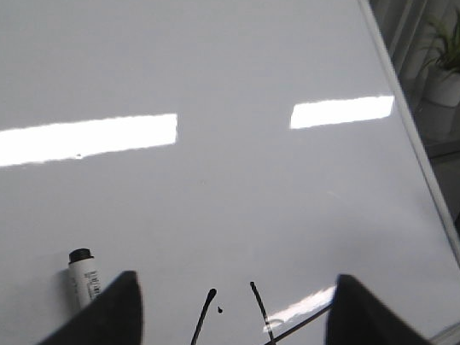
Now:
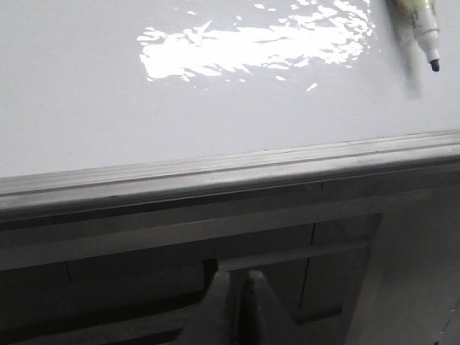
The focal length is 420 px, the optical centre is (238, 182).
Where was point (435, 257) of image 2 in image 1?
out of view
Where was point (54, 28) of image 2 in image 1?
out of view
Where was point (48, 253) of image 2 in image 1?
out of view
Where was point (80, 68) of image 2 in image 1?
out of view
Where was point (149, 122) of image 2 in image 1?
out of view
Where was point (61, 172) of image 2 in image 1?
out of view
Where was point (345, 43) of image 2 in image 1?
out of view
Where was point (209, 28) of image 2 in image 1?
out of view
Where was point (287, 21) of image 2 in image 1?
out of view
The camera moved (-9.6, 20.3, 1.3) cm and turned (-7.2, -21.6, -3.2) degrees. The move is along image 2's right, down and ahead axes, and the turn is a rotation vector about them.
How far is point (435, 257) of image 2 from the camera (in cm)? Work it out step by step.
Match in image 1: out of view, so can't triangulate
Estimated depth ≈ 42.5 cm
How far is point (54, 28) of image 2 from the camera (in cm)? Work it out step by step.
Match in image 1: out of view, so can't triangulate
Estimated depth ≈ 24.1 cm
